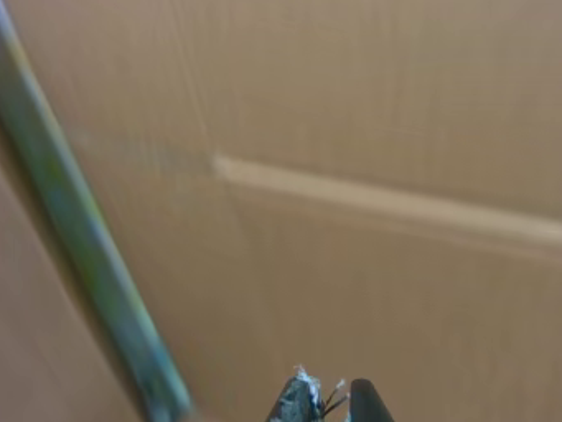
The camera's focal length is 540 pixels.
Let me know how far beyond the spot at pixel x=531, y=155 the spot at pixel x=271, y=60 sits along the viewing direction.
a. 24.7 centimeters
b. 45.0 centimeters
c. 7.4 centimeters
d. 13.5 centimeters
c. 7.4 centimeters
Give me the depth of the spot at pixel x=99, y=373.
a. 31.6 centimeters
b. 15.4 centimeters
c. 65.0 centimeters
c. 65.0 centimeters
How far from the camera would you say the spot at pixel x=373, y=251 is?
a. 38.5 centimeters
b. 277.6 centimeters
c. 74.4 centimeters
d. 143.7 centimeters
a. 38.5 centimeters
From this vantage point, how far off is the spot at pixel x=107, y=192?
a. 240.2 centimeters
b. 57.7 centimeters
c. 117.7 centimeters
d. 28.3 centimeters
b. 57.7 centimeters
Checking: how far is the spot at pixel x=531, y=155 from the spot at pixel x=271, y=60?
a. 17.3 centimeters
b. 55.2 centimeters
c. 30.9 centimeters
a. 17.3 centimeters
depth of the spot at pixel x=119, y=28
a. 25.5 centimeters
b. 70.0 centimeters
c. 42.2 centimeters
c. 42.2 centimeters
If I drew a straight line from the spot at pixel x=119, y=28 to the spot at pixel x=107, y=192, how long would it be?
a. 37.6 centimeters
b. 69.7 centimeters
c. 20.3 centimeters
c. 20.3 centimeters
